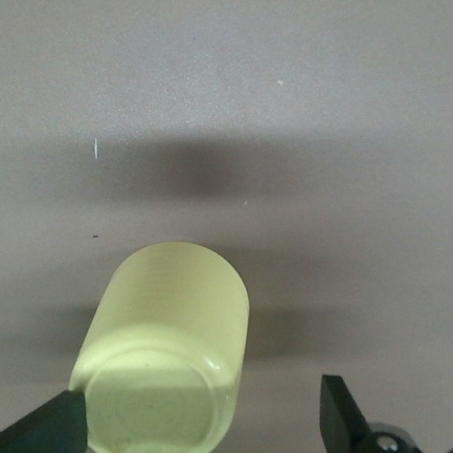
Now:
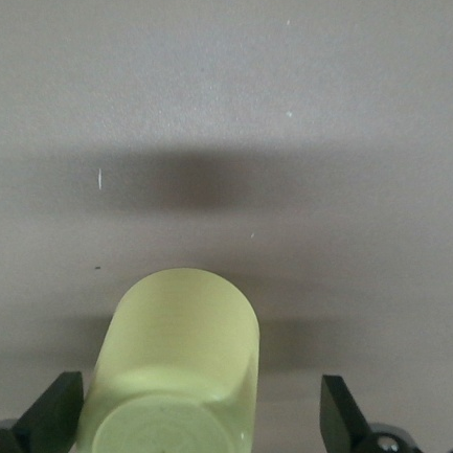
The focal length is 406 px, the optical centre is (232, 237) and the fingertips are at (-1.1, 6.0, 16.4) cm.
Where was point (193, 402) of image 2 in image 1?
[179, 358]
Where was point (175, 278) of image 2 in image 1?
[168, 250]
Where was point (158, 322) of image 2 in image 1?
[150, 287]
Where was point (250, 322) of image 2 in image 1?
[241, 295]
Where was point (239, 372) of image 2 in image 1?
[225, 336]
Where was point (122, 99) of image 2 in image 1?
[118, 90]
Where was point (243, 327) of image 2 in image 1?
[233, 299]
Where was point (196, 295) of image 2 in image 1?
[189, 265]
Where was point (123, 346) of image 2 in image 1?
[115, 308]
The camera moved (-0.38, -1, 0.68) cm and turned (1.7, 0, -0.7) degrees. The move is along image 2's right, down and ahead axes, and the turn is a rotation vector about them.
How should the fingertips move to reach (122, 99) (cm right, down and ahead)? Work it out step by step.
Same point in image 1: (118, 90)
Lens distortion: small
Without the rotation = (118, 90) rotated by (-1.7, 0, 0.7) degrees = (121, 102)
Disparity in y = 102 - 99 = 3 px, too small to triangulate
Estimated depth ≈ 18.6 cm
Right of the camera = (x - centre x) × depth / focal length = (122 - 232) × 18.6 / 406 = -5.0 cm
Down from the camera = (y - centre y) × depth / focal length = (99 - 237) × 18.6 / 406 = -6.3 cm
Offset = (right, down, depth) - fingertips = (-5.0, -6.3, 18.6) - (-1.1, 6.0, 16.4) = (-3.9, -12.3, 2.2) cm
Between the fingers? no
